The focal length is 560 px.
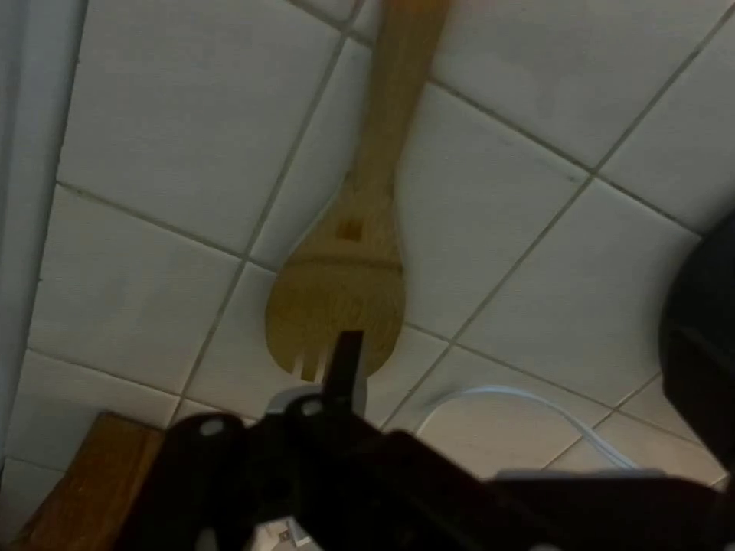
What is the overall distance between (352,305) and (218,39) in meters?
0.126

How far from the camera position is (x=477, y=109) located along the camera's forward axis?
0.214m

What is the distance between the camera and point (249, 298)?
0.281m

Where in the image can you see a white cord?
(518, 394)

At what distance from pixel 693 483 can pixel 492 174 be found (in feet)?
0.525

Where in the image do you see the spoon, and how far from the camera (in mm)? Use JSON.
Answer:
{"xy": [350, 275], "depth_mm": 258}

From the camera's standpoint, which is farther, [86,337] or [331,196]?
[86,337]

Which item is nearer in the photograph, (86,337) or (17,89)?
(17,89)

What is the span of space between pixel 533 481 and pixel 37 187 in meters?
0.246

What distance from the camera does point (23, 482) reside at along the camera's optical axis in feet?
1.314

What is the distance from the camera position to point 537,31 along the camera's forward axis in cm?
19.6

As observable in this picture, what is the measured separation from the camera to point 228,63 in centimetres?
21.1

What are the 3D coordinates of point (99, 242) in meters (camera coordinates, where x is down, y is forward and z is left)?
(-0.015, 0.268, 0.122)

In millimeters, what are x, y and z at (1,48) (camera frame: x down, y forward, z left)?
(-84, 220, 134)

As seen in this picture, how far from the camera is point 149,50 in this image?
211 millimetres

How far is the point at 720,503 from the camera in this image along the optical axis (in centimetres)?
7.4

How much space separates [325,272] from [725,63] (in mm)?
179

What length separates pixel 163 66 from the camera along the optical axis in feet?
0.704

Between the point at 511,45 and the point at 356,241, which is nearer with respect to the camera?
the point at 511,45
